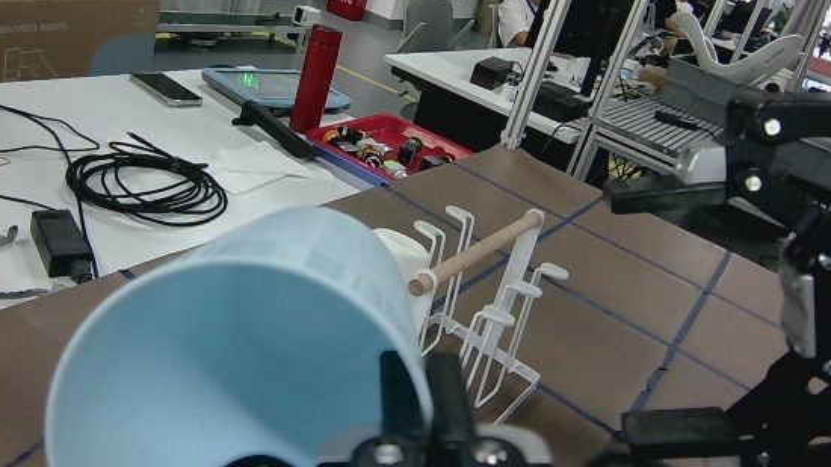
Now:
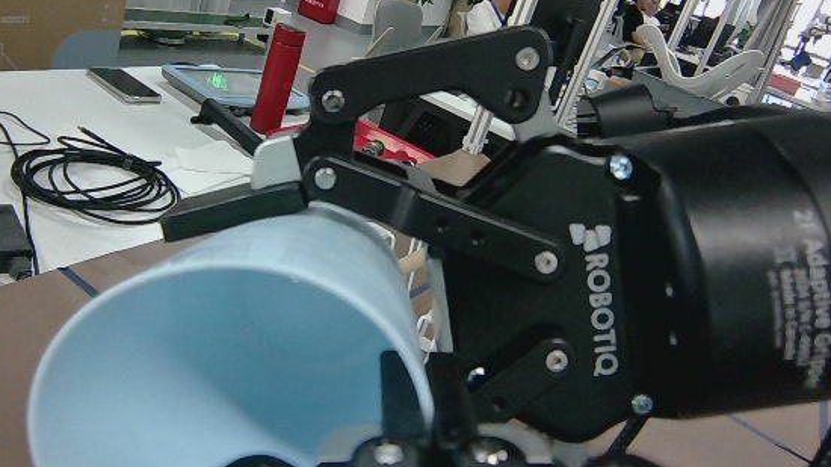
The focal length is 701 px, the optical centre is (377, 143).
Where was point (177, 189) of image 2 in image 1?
[223, 191]
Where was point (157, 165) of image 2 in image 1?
[204, 167]
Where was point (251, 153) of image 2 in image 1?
[292, 153]
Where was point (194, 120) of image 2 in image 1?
[235, 121]
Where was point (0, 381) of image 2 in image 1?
hidden
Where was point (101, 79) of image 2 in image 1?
[145, 84]
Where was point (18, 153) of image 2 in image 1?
[71, 159]
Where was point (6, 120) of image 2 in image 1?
[57, 126]
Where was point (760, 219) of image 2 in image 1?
moved
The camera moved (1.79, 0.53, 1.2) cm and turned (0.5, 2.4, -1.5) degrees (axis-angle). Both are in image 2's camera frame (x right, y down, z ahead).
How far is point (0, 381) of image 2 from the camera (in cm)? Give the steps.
In image 1: hidden, so can't triangulate
Depth by eye: about 54.8 cm
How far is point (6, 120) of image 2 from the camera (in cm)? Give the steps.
In image 1: (57, 126)
Lens distortion: small
Corrected for the turn = (57, 126) rotated by (-0.5, -2.4, 1.5) degrees = (21, 123)
Shift in x = 21 - 6 = 15 px
Pixels from centre = 21 - 377 = -356 px
Depth = (focal length * move right - pixels from centre * move ahead) / shift = (701 * 1.79 - (-356) * 1.2) / 15 = (1254.79 - (-427.2)) / 15 = 1681.99 / 15 = 112.1 cm
